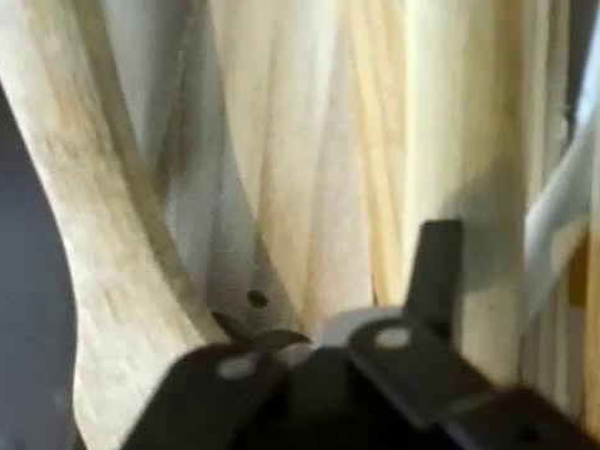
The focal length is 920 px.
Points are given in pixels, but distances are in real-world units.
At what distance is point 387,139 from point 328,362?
67 millimetres

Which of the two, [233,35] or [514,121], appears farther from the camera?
[233,35]

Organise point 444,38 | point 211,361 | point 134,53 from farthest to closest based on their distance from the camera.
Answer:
1. point 134,53
2. point 444,38
3. point 211,361

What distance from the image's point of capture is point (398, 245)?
0.189m

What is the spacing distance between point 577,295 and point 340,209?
0.054 meters

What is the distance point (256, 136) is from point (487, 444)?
0.112m

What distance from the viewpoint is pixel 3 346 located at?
9.51 inches

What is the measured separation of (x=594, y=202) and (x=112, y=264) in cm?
9.7

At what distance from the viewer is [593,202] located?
6.27 inches

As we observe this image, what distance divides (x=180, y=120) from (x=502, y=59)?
7.5 cm

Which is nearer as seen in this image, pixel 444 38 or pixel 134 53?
pixel 444 38

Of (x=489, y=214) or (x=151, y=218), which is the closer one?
(x=489, y=214)

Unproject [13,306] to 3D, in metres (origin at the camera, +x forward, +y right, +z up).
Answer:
(0.239, -0.066, -0.019)

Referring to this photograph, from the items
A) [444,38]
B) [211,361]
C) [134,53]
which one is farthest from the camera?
[134,53]

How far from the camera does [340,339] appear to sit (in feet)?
0.405

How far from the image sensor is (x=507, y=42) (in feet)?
0.482

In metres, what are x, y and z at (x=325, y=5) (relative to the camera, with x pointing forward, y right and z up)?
(0.171, 0.005, 0.041)

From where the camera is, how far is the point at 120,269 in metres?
0.197

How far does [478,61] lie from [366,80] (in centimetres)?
3.2

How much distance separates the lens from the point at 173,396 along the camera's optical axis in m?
0.113

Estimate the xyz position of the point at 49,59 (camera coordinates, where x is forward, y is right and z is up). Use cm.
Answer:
(17.1, -4.2, 2.9)

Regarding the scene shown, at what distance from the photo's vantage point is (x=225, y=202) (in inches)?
8.01

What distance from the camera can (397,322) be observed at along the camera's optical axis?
0.124 metres
